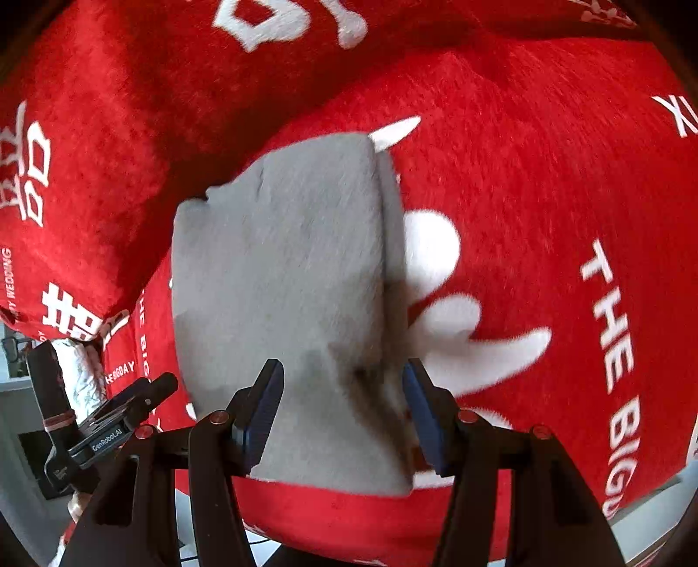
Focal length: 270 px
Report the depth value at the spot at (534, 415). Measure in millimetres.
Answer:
131
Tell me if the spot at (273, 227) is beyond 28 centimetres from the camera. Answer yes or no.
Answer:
no
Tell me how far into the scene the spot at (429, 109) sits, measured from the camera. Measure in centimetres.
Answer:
17.8
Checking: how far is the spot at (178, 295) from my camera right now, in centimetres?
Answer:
25.3
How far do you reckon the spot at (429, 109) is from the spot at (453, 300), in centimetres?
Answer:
16.1
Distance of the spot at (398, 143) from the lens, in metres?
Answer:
0.190
